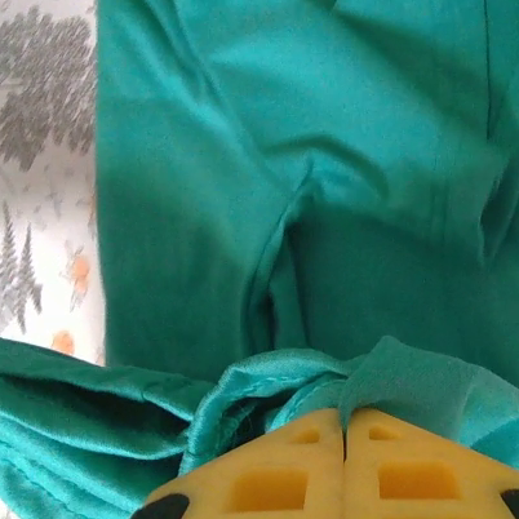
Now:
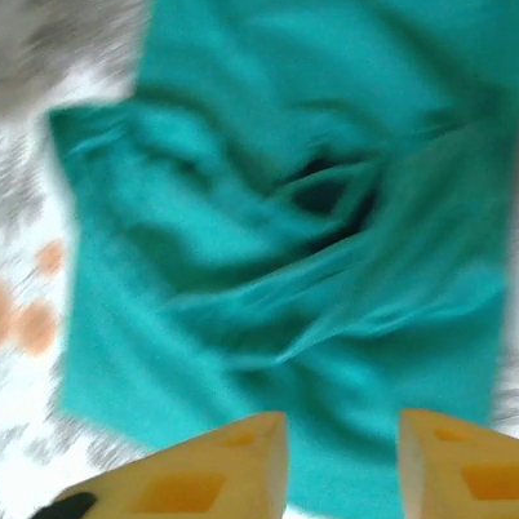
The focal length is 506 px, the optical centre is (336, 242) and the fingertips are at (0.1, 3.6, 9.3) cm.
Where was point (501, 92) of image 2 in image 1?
[499, 99]
